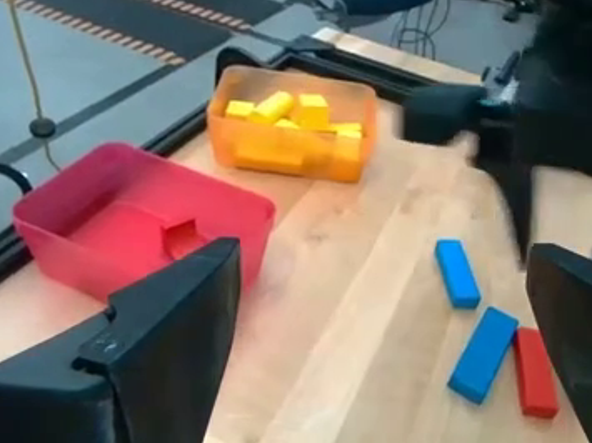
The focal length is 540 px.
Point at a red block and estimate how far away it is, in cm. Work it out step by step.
Pixel: (536, 380)
Opposite edges: (527, 329), (540, 416)
Size in the image = sqrt((540 - 527)**2 + (416 - 329)**2) = 88 px
Actual size ~ 7.3 cm
Depth = focal length * actual size / size in the image = 540 * 7.3 / 88 = 44.8 cm
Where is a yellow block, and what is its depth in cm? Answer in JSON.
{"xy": [272, 109], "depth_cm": 63.3}
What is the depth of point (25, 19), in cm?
250.4
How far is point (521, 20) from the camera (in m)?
3.453
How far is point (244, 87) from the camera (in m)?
0.668
